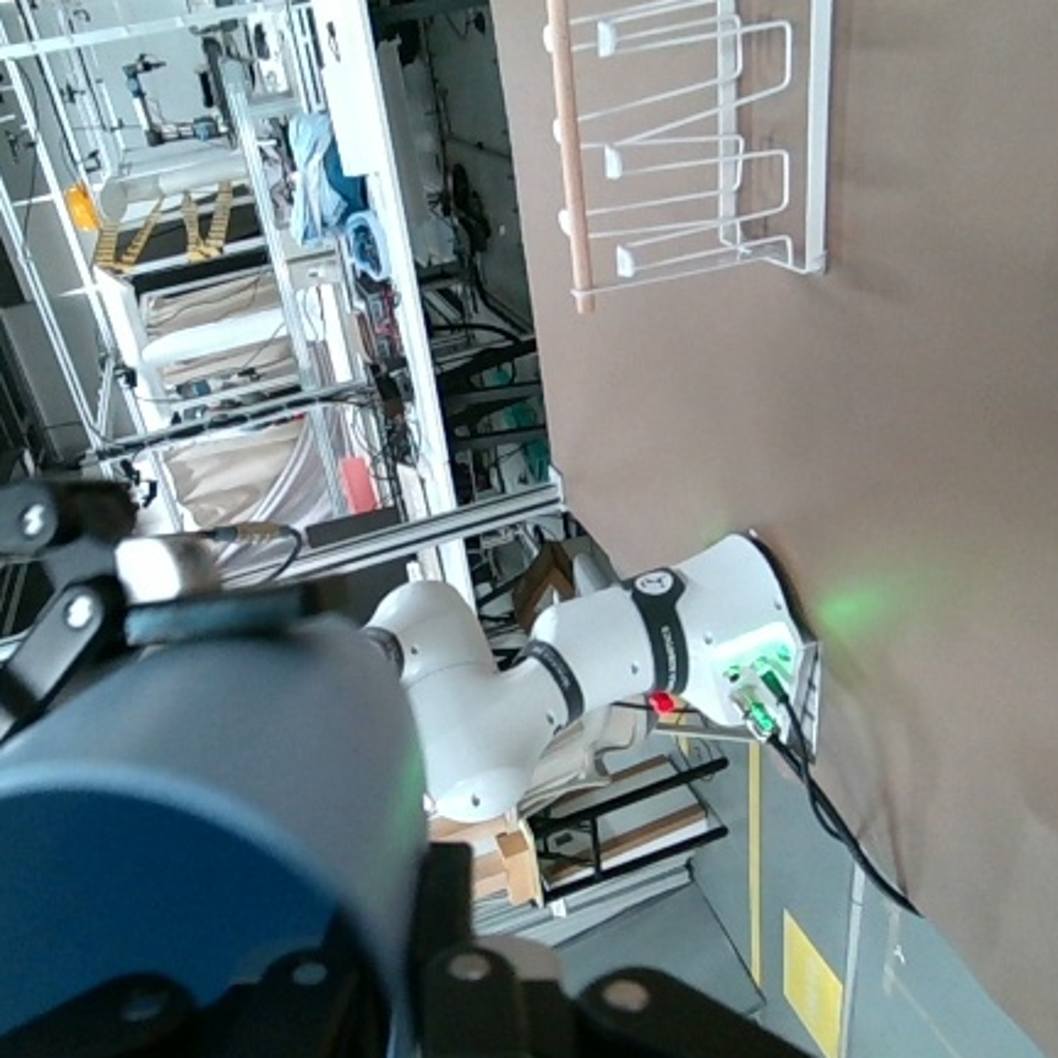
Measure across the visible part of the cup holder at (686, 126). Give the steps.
Actual span ≈ 20.3 cm
Edge pixels: (552, 134), (826, 134)
Span in the image = 826 - 552 = 274 px
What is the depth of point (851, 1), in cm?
63.2
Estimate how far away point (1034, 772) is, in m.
0.665
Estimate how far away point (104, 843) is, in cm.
17.0
